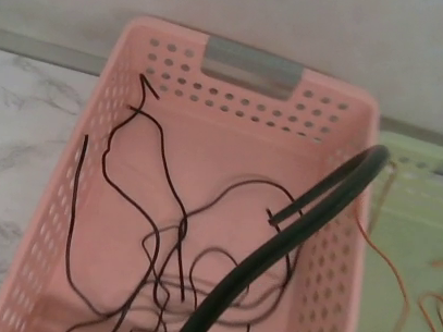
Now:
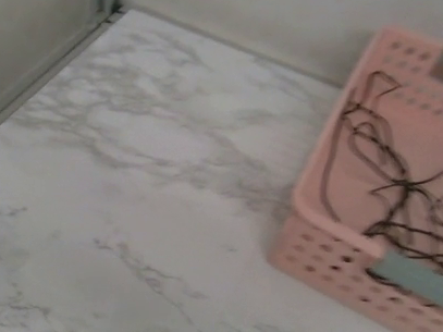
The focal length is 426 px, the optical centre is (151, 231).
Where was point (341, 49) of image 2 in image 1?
[113, 31]
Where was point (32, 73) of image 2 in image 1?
out of view
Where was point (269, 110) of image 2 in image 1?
[29, 140]
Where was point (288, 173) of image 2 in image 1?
hidden
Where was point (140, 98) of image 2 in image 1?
out of view
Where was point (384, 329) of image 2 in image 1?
out of view
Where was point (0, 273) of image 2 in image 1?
out of view
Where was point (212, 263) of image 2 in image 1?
out of view
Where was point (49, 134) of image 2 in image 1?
out of view
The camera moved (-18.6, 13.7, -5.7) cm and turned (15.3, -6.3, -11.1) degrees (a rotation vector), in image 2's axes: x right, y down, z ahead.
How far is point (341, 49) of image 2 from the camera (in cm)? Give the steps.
In image 1: (113, 31)
Lens distortion: small
Without the rotation = (113, 31) rotated by (-15.3, 6.3, 11.1) degrees = (187, 158)
Parallax in x = 187 - 341 = -154 px
Pixels from centre = 187 - 151 = 36 px
Depth = (focal length * move right - pixels from centre * move ahead) / parallax = (426 * (-18.6) - 36 * (-5.7)) / (-154) = (-7923.6 - (-205.2)) / (-154) = -7718.4 / (-154) = 50.1 cm
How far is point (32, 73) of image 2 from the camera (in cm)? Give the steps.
In image 1: out of view, so can't triangulate
Depth ~ 48.0 cm
